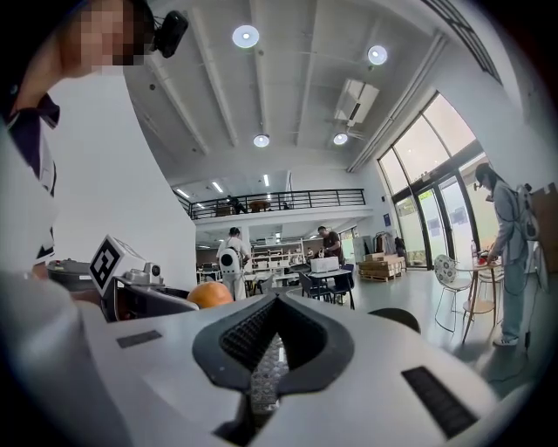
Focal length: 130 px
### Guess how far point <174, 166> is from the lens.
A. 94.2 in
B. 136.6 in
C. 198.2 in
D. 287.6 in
C

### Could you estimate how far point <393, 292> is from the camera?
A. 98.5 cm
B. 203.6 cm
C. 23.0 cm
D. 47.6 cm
B

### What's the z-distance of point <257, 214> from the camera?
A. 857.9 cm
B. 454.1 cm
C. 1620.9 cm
B

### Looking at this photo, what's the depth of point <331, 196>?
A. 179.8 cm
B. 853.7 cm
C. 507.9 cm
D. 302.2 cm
C

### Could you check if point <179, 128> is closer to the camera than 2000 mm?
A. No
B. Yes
A

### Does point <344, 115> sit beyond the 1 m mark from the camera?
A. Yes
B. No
A

